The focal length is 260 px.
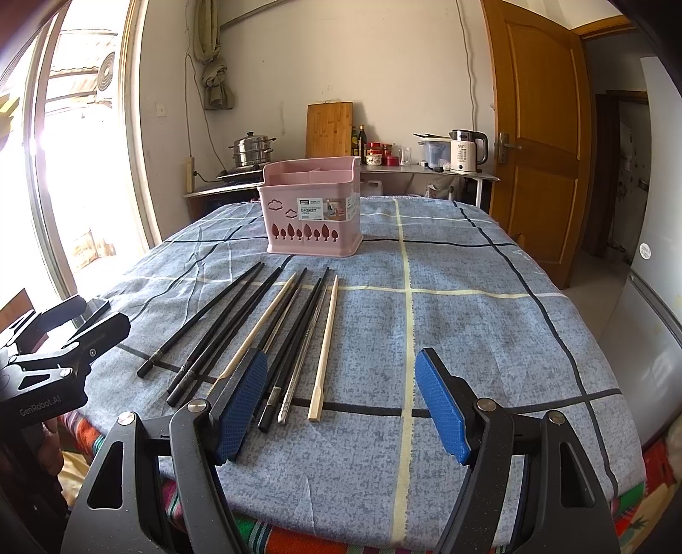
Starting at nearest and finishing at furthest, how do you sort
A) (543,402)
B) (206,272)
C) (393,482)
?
(393,482) < (543,402) < (206,272)

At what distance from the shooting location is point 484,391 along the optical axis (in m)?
0.163

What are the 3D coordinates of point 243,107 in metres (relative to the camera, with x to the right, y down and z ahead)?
(-0.688, -1.289, 1.474)

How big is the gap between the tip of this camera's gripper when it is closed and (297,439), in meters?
0.071

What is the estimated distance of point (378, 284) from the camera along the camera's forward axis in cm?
30.5

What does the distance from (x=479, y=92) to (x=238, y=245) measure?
1793mm

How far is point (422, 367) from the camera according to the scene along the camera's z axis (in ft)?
0.348

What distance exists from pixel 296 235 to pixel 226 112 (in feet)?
5.932

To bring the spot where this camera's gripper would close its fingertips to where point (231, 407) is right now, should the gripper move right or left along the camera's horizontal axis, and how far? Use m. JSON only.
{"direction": "left", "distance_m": 0.036}

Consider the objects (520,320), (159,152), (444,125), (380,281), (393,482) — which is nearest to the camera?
(393,482)

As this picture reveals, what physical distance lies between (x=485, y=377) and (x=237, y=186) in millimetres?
1464

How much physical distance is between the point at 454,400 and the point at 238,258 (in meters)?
0.372

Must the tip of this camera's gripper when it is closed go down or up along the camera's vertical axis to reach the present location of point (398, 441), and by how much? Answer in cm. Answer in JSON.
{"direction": "down", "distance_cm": 6.1}

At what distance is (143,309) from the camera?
281mm

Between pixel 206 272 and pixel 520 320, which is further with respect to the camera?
pixel 206 272

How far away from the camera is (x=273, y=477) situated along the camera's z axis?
124 millimetres

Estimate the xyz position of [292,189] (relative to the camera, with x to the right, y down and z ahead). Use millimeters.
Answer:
(-65, -136, 347)

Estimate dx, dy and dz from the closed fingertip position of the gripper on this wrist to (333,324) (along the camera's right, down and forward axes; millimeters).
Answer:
(-6, 0, 121)

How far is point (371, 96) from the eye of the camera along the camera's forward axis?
4.459 feet

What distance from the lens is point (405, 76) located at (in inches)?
48.83

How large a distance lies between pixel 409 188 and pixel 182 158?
149.2 cm

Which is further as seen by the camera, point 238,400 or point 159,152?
point 159,152

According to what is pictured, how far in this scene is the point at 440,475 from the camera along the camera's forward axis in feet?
0.381

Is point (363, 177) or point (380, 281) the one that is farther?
point (363, 177)

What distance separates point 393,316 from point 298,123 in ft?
5.683

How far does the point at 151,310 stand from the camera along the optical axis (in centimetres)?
27.9

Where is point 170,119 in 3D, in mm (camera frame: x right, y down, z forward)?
(-1007, -994, 1087)
